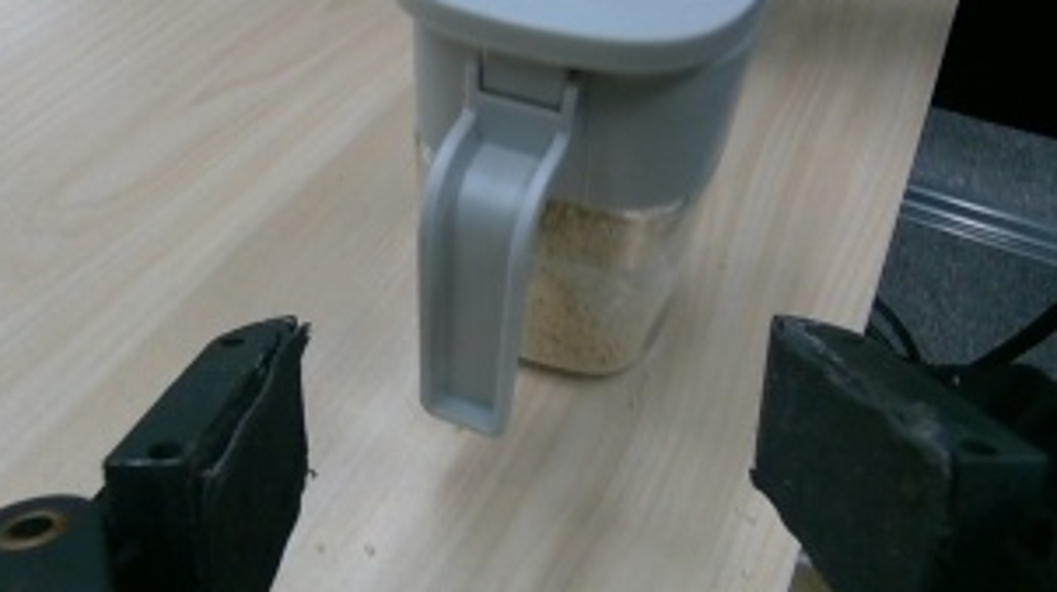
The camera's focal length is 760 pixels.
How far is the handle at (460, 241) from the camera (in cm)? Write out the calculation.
Physical span ~ 2.0 cm
Opposite edges: (423, 233), (525, 257)
Span in pixels = sqrt((525 - 423)**2 + (257 - 233)**2) = 105 px
Depth = focal length * physical span / span in pixels = 760 * 2.0 / 105 = 14.5 cm
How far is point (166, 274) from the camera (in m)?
0.243
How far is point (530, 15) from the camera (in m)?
0.134
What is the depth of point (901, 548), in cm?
7.3
